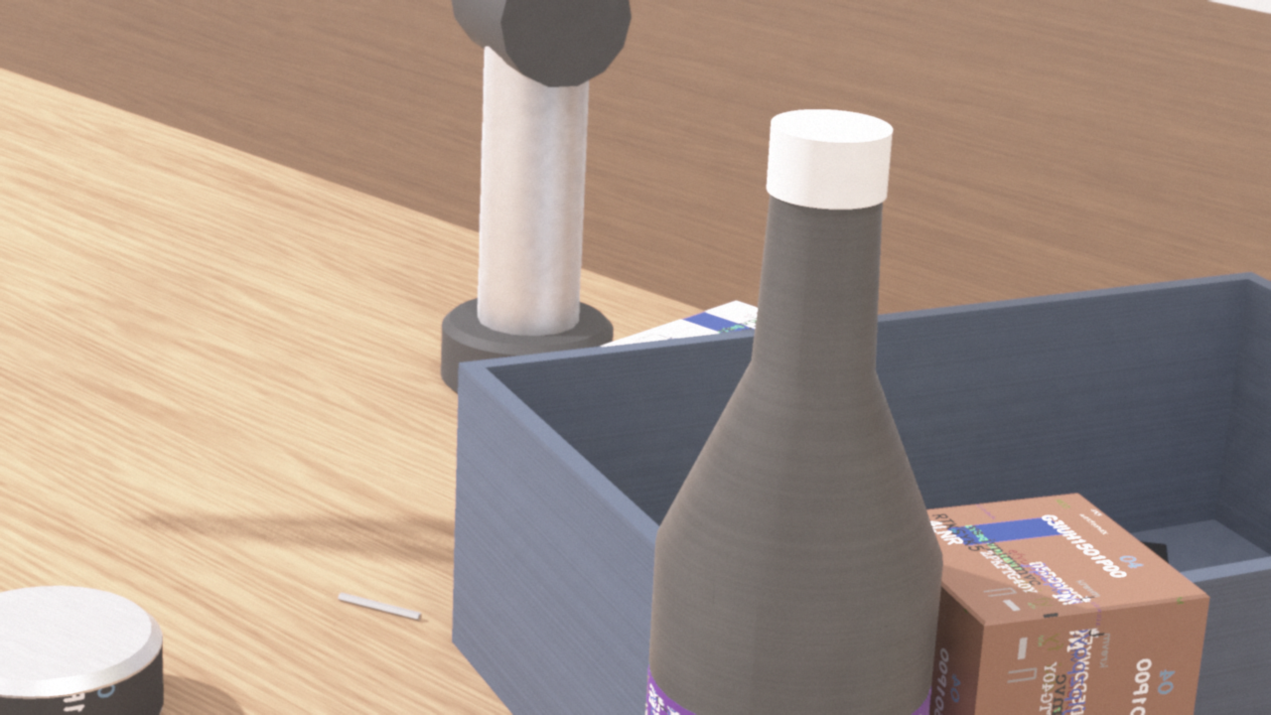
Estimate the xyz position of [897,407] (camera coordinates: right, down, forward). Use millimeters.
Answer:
(110, 21, 1053)

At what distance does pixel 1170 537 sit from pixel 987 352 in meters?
0.141

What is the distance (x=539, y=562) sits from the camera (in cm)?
91.1

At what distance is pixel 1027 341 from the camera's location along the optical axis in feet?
3.512

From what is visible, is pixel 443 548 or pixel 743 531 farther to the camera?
pixel 443 548

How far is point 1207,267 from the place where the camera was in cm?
391.3

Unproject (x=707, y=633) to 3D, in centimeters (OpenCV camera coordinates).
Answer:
(1.8, 7.0, 63.7)

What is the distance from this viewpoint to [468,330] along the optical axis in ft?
4.101

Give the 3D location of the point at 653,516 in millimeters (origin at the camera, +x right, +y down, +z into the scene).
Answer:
(7, 65, 1019)

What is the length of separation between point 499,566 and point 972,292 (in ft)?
9.368

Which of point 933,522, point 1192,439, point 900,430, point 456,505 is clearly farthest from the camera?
point 1192,439

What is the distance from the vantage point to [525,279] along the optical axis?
1237mm

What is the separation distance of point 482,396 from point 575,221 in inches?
12.04

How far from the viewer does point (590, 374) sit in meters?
0.983

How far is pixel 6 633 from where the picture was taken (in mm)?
920

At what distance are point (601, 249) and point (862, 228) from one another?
10.622 feet

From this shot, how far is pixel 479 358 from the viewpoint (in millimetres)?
1238

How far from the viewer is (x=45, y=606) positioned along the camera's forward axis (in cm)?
94.2

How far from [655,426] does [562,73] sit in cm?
25.2

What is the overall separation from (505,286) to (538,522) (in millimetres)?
348

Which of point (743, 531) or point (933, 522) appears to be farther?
point (933, 522)

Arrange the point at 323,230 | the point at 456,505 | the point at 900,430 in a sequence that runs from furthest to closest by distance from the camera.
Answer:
the point at 323,230 > the point at 900,430 > the point at 456,505

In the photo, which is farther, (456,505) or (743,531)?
(456,505)
